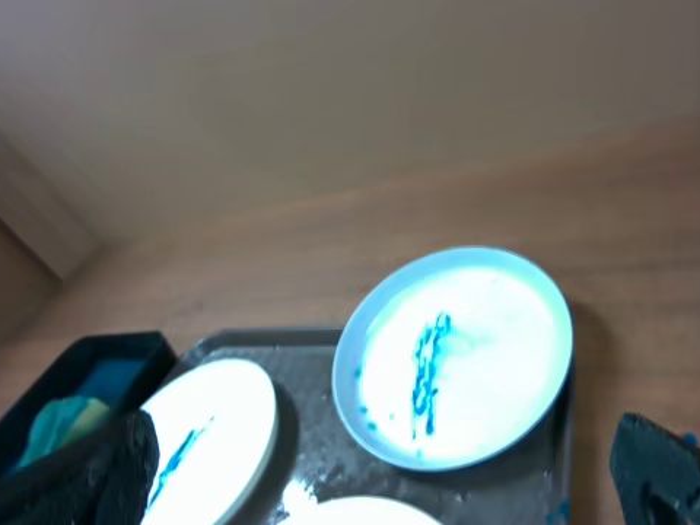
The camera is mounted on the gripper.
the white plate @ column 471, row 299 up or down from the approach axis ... down
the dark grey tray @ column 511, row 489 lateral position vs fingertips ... 0.075 meters right
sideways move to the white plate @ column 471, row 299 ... 0.069 meters right
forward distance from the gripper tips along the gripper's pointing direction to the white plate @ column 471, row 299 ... 0.268 meters
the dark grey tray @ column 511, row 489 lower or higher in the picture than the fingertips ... lower
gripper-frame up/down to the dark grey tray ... 0.173 meters down
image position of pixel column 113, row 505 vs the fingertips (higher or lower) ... lower
